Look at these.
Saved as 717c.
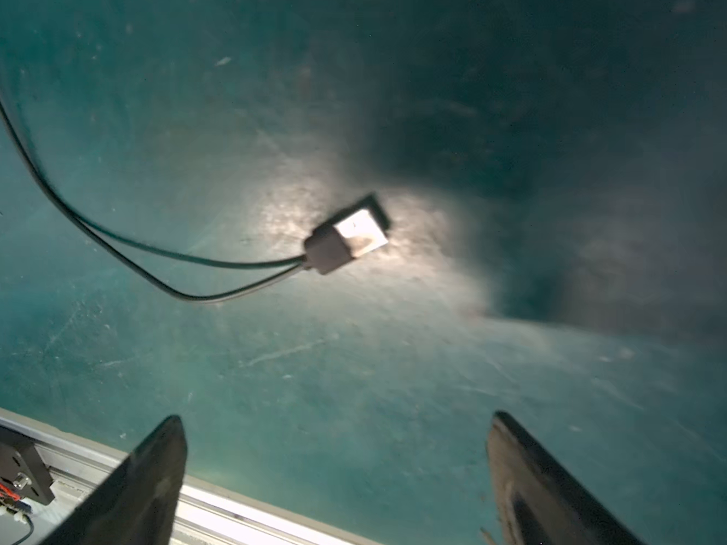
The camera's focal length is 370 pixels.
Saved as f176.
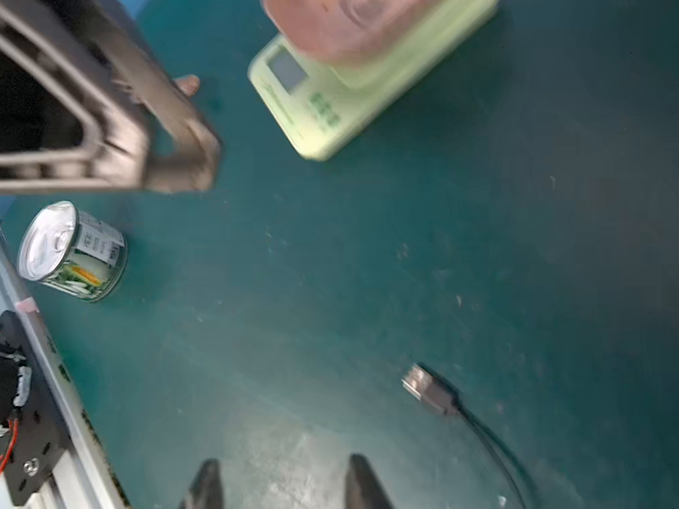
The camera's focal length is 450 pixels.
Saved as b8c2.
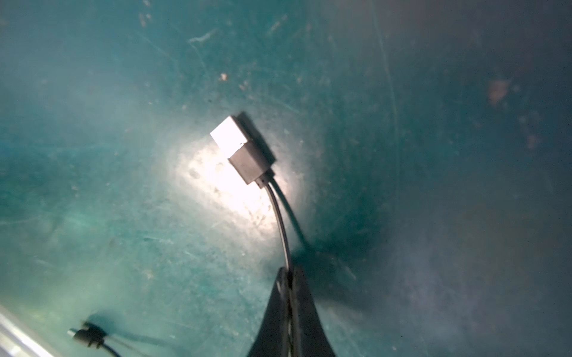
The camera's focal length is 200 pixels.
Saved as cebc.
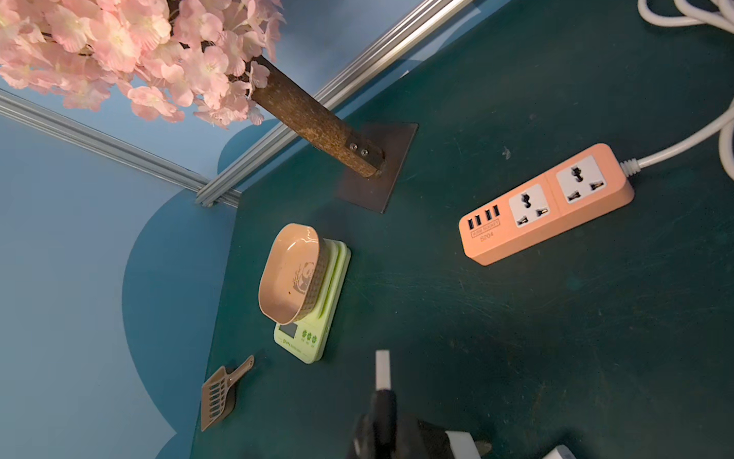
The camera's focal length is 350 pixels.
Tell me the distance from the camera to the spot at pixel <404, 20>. 53 centimeters.
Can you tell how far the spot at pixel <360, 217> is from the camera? 58 centimeters.
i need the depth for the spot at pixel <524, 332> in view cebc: 34 centimeters.
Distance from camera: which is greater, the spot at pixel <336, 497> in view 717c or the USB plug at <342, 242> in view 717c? The spot at pixel <336, 497> in view 717c.
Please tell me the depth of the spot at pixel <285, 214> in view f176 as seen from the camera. 36 centimeters.
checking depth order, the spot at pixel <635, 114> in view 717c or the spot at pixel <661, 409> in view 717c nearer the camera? The spot at pixel <635, 114> in view 717c.
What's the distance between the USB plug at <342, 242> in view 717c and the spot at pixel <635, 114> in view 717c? 8 centimeters.
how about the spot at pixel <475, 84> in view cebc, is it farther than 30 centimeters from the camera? Yes.
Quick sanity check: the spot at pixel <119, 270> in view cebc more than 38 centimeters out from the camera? Yes.
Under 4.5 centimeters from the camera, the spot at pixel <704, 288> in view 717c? No.
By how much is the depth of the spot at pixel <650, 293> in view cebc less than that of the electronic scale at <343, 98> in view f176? 7 centimeters.
